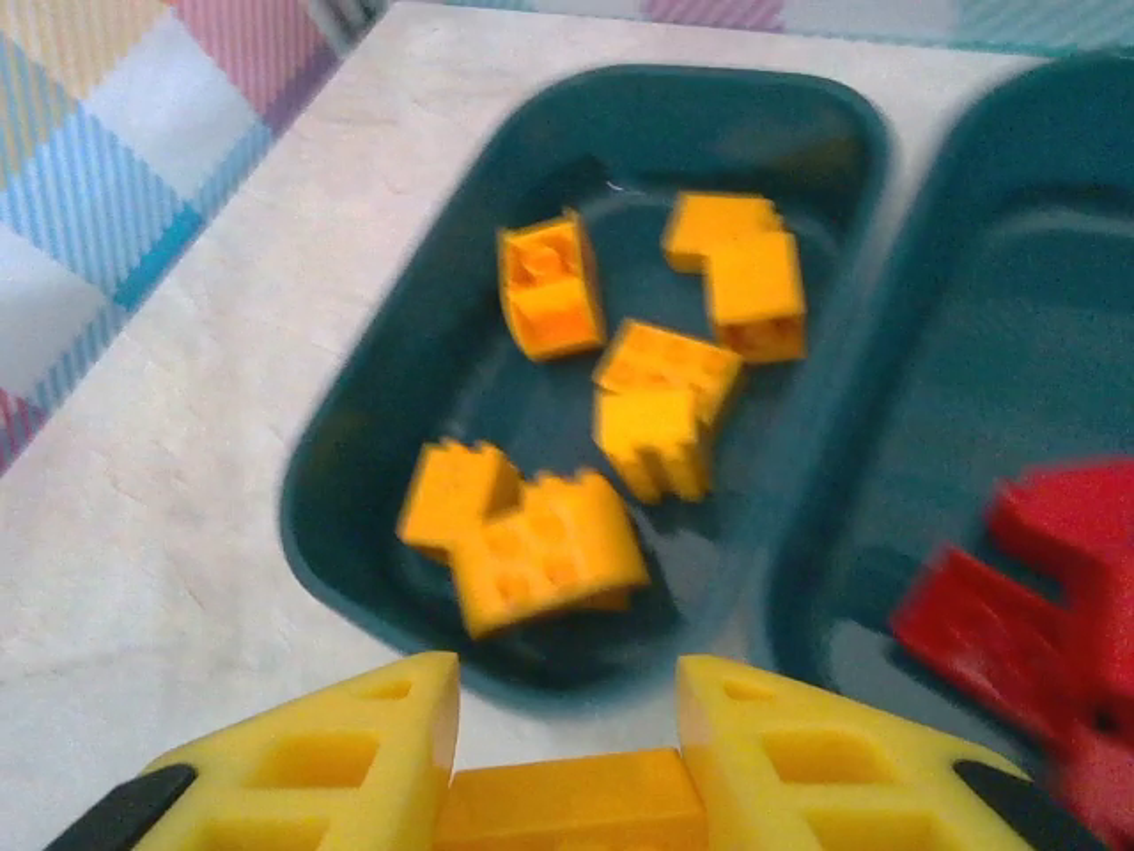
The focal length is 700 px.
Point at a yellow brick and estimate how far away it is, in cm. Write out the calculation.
Position in the image: (541, 559)
Edges: (454, 571), (629, 524)
Span in pixels = √((629 − 454)² + (571 − 524)²) = 181 px
Real span ≈ 6.1 cm
Distance = focal length × real span ÷ span in pixels = 700 × 6.1 ÷ 181 = 23.6 cm
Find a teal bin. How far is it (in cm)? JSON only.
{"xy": [608, 142], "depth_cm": 31.3}
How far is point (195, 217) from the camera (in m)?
0.510
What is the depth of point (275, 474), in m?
0.342
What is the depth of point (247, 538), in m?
0.331
